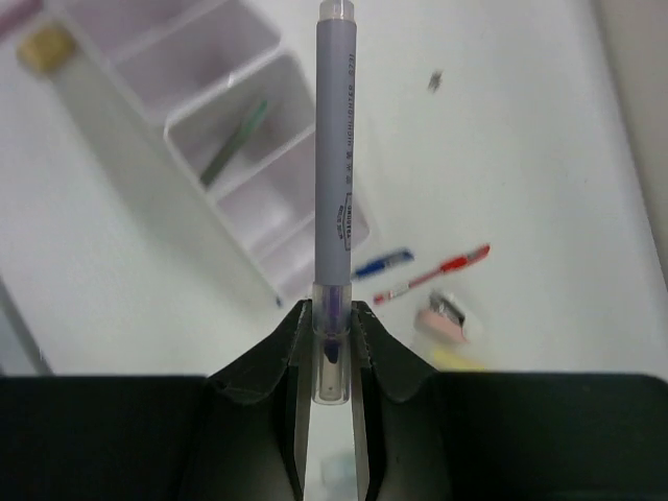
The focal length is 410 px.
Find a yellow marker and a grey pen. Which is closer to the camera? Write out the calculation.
Yellow marker: at (45, 51), depth ≈ 31.0 cm
Grey pen: at (337, 28), depth ≈ 11.3 cm
Comparison: 11.3 < 31.0
Closer to the camera: grey pen
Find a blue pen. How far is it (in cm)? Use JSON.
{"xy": [400, 256], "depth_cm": 42.4}
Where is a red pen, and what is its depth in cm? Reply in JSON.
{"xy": [462, 261], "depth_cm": 44.6}
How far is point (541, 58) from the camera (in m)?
0.48
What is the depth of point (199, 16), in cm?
25.2
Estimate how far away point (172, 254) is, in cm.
35.5
